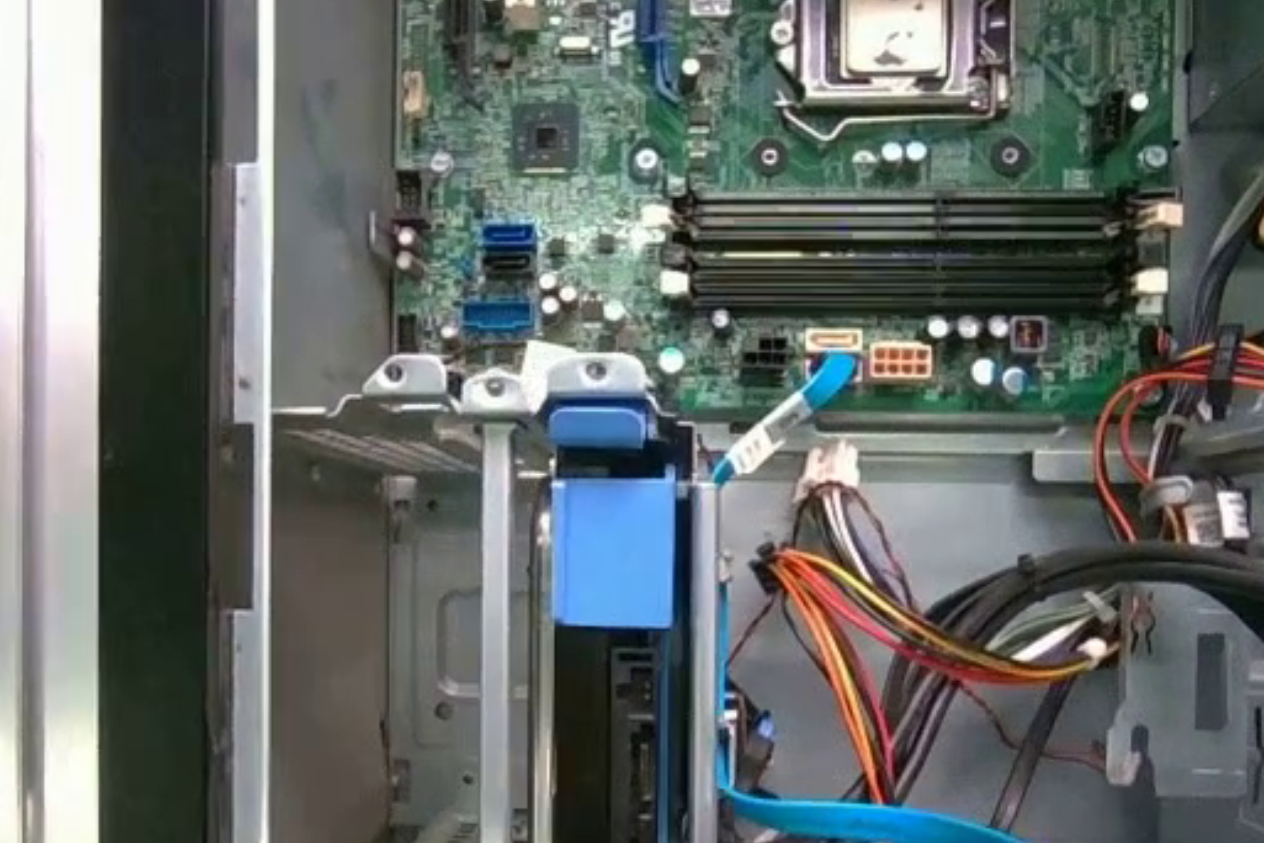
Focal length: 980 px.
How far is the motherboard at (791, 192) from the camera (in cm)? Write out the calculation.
True size ~ 24.0 cm
Endpoints: (397, 192), (1171, 192)
Size in pixels = 1171 - 397 = 774 px
Depth = focal length * true size / size in pixels = 980 * 24.0 / 774 = 30.4 cm
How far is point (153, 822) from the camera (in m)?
0.16
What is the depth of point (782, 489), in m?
0.33
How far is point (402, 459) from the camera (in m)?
0.28
